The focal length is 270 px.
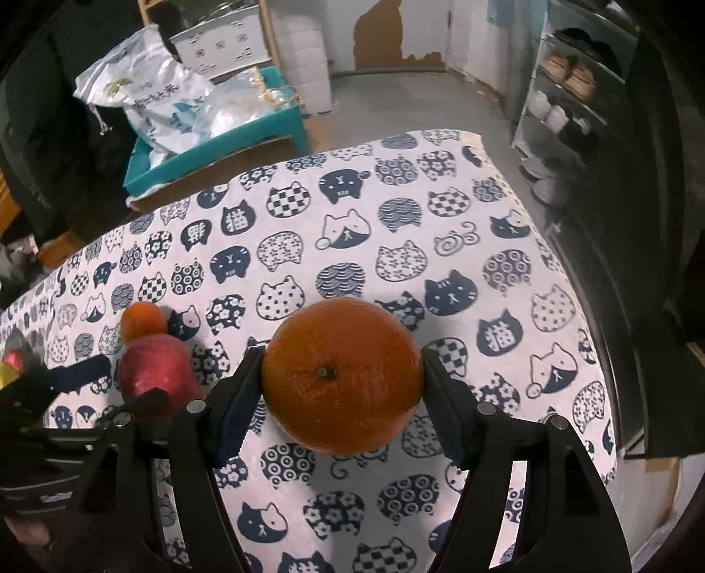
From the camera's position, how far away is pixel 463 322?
185mm

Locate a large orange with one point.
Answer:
[342,375]

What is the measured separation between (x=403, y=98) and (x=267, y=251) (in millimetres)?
1211

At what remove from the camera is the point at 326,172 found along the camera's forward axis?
24.2 centimetres

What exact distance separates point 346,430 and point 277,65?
29.11 inches

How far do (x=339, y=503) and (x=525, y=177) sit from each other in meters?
1.032

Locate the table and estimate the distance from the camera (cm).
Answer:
(441, 229), 22.1 cm

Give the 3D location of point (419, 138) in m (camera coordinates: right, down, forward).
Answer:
(0.085, -0.159, 0.256)

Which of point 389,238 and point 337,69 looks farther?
point 337,69

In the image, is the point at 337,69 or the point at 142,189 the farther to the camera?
the point at 337,69

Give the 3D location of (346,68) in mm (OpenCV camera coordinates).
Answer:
(31, -1206, 1161)

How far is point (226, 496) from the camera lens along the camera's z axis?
0.145m

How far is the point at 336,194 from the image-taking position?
0.239m

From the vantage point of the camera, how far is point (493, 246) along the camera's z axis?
0.196m

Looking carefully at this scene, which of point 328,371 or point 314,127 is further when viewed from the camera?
point 314,127

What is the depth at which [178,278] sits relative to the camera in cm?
23.3

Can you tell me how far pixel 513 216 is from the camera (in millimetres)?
201

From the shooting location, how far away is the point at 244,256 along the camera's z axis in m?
0.238

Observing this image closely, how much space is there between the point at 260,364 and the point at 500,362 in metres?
0.164
